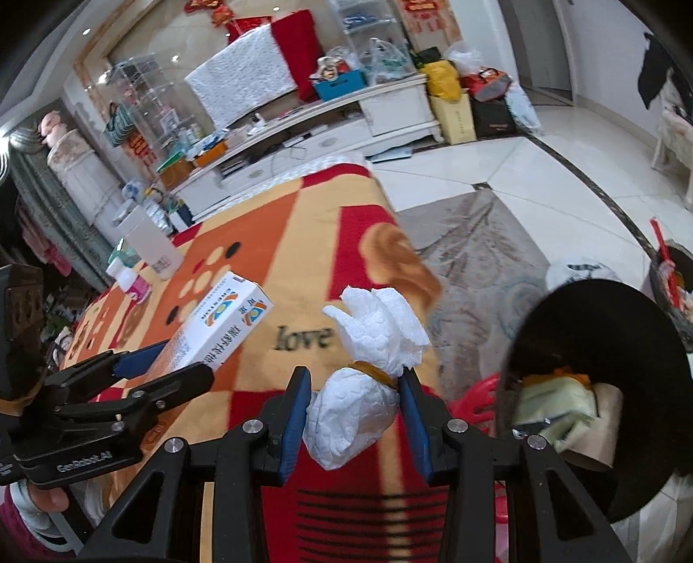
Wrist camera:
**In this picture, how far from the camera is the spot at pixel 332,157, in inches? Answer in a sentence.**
The spot at pixel 332,157 has a depth from the camera of 19.1 inches.

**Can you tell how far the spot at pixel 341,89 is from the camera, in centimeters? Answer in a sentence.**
From where the picture was taken, the spot at pixel 341,89 is about 134.4 centimeters away.

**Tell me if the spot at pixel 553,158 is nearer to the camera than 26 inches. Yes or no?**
No.

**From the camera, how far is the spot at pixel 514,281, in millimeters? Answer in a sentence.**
The distance from the camera to the spot at pixel 514,281 is 726 millimeters.

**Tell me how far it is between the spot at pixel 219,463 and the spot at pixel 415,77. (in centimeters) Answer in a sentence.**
A straight line from the spot at pixel 219,463 to the spot at pixel 415,77 would be 177.5 centimeters long.

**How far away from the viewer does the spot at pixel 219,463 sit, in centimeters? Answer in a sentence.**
Measured from the camera, the spot at pixel 219,463 is 5.6 centimeters away.

